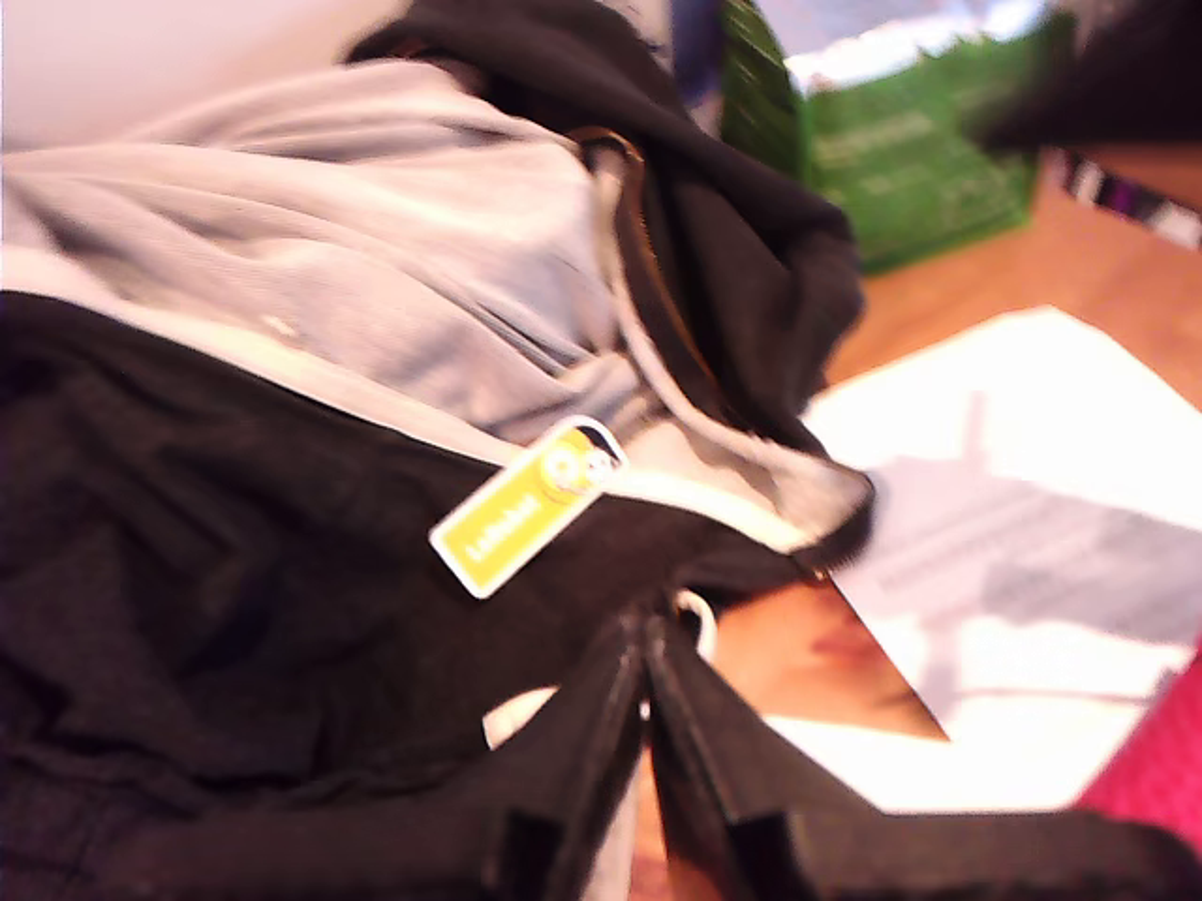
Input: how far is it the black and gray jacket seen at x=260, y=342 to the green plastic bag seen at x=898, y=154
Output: 33.9 cm.
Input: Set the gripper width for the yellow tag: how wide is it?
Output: 3.9 cm.
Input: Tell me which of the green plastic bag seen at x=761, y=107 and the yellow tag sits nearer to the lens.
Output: The yellow tag.
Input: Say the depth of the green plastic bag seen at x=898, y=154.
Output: 45.7 cm.
